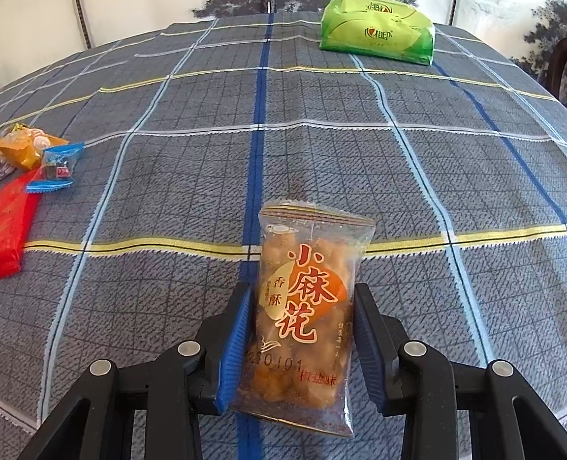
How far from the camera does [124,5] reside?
50.7 centimetres

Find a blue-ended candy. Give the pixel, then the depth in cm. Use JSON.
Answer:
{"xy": [56, 170], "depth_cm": 17.4}

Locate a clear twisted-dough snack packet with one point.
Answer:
(306, 312)

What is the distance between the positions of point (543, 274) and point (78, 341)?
251 mm

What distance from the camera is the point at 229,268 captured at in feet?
0.47

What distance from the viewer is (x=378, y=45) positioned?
11.11 inches

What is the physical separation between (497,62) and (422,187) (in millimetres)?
376

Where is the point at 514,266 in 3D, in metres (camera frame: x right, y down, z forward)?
(0.126, 0.022, 0.131)

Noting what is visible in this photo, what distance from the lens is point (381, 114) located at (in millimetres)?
219

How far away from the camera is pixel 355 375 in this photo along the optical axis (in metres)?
0.11

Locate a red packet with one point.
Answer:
(8, 223)

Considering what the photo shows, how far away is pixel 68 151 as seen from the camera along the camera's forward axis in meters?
0.20

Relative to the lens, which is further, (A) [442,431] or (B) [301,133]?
(B) [301,133]

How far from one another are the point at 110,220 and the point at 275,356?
0.430ft

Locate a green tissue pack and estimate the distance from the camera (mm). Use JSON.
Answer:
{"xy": [377, 29], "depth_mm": 270}

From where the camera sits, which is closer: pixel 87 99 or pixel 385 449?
pixel 385 449

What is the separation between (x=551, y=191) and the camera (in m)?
0.16

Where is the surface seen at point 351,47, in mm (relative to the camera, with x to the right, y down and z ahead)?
(75, -208, 294)

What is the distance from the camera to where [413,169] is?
7.02 inches

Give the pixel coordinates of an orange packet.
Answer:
(20, 150)

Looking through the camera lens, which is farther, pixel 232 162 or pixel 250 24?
pixel 250 24

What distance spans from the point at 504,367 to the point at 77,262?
201 millimetres
